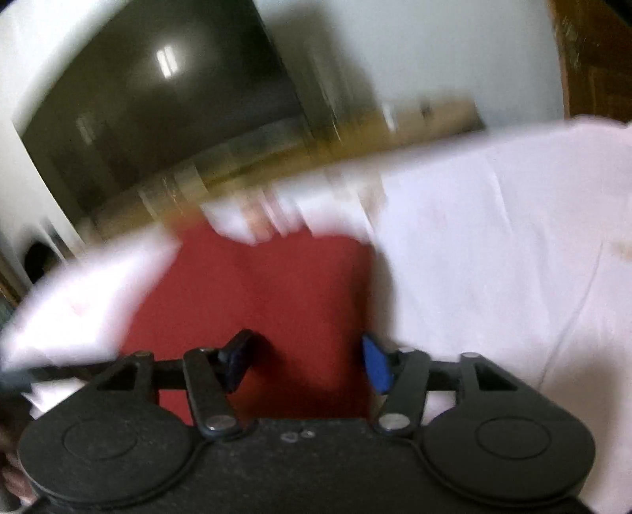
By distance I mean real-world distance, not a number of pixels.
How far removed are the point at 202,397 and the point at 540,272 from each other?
0.216 m

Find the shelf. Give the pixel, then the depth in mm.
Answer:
(277, 162), 823 mm

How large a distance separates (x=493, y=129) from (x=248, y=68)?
872 mm

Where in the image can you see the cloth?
[269, 293]

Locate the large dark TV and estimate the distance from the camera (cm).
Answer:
(158, 111), 70.5 cm

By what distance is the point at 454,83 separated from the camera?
0.770m

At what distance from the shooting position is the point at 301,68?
0.710m

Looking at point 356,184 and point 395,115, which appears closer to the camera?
point 356,184

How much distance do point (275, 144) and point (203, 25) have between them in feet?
1.344

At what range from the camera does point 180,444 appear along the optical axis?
0.156ft

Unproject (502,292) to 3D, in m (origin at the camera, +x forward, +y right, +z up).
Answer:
(0.165, 0.129, -0.017)

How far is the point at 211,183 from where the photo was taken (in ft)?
2.848

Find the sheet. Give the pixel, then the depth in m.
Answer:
(494, 257), 0.189 m

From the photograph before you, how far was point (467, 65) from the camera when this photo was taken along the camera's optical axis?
0.713 m

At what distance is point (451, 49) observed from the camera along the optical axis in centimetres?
68.8

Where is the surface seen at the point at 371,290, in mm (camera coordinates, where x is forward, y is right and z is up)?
(203, 44, -16)

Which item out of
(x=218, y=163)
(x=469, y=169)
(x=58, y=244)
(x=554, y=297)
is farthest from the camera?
(x=58, y=244)

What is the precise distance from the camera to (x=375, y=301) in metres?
0.199

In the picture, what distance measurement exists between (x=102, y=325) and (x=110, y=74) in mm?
804

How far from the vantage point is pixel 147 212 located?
37.78 inches

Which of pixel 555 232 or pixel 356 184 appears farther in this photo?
pixel 356 184
